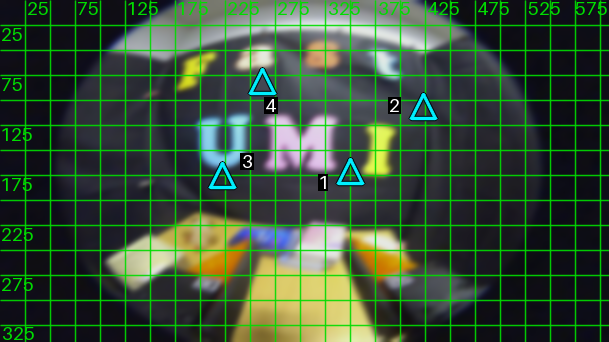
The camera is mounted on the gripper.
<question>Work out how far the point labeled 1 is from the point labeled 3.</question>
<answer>698 millimeters.</answer>
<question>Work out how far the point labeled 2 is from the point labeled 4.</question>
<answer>899 millimeters.</answer>
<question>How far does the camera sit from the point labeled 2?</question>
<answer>700 millimeters.</answer>
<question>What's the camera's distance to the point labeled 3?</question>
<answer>885 millimeters.</answer>
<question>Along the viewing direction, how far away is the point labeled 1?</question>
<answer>809 millimeters.</answer>
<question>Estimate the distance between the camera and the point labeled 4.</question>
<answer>763 millimeters.</answer>
